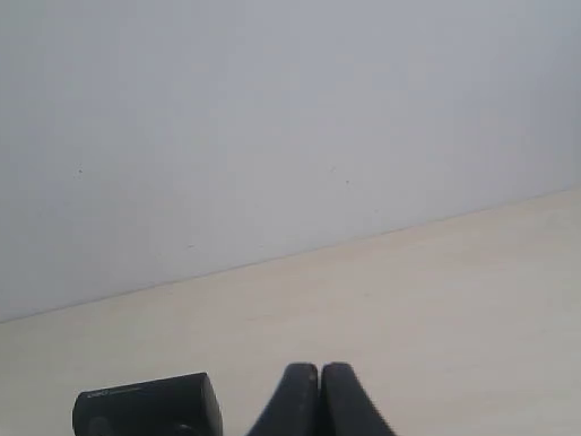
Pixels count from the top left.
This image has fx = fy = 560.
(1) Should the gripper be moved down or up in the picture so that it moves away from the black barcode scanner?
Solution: Up.
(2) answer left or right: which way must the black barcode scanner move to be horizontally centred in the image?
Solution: Right.
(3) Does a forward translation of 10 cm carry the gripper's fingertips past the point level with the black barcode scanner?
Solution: No.
